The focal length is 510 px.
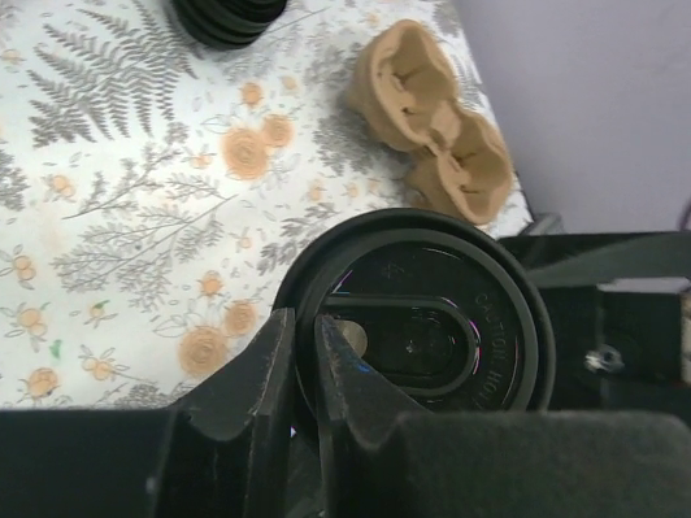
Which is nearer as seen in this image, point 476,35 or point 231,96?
point 231,96

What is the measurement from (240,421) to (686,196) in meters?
0.704

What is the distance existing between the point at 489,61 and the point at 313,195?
14.55 inches

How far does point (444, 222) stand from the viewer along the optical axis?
0.159 meters

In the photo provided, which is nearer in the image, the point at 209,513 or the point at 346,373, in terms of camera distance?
the point at 209,513

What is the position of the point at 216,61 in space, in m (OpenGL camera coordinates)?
(-0.110, 0.168, -0.428)

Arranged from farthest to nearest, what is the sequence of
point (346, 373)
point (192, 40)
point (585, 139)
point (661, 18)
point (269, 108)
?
point (585, 139), point (661, 18), point (269, 108), point (192, 40), point (346, 373)

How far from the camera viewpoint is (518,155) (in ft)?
2.418

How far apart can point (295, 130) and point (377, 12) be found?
191mm

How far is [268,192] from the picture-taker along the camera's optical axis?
449 mm

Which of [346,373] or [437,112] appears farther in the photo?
[437,112]

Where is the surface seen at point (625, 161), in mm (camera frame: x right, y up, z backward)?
(345, 120, -653)

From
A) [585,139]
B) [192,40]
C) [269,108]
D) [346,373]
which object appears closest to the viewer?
[346,373]

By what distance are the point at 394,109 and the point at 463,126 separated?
106 mm

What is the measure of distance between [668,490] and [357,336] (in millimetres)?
115

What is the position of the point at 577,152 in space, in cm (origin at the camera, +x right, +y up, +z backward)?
(30.1, 13.9, -68.5)

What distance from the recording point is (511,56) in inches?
26.55

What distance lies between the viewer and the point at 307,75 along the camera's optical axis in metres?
0.489

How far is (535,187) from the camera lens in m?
0.747

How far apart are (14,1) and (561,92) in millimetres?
596

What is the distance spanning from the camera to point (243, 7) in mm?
371

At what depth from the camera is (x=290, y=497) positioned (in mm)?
435

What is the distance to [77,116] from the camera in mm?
352
